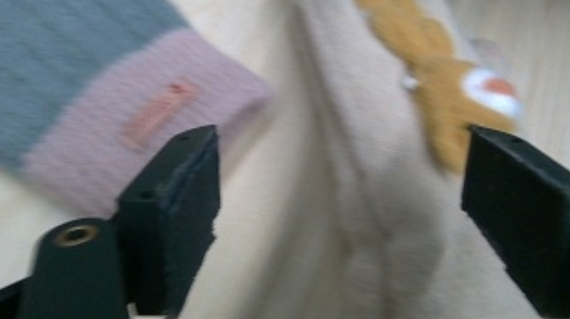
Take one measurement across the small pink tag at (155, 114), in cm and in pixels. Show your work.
True size: about 3.1 cm
Edges: (127, 143), (188, 82)
Apparent size = sqrt((188 - 127)^2 + (143 - 82)^2) = 86 px
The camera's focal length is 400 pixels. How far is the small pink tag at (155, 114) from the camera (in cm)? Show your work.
Distance from the camera = focal length * true size / apparent size = 400 * 3.1 / 86 = 14.4 cm
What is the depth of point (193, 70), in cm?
15.5
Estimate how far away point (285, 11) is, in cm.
20.3
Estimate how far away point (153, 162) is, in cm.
7.9
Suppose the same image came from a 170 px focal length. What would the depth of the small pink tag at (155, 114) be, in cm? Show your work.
Distance from the camera = focal length * true size / apparent size = 170 * 3.1 / 86 = 6.1 cm
